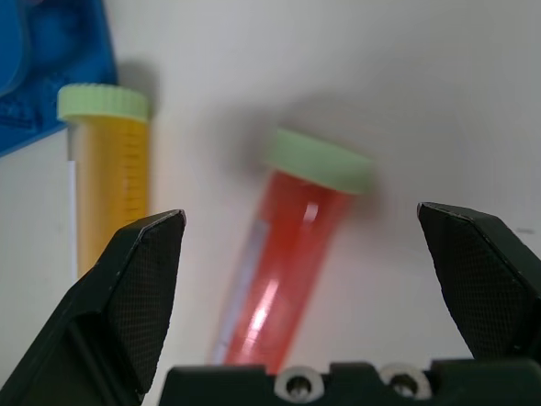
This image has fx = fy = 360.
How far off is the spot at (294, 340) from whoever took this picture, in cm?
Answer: approx. 14.1 cm
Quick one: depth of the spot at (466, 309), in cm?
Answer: approx. 8.0 cm
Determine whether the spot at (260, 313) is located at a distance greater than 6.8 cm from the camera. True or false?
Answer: true
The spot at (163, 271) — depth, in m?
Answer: approx. 0.087 m
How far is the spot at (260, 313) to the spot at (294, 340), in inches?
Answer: approx. 0.9 in
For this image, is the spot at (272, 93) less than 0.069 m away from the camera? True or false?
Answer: false
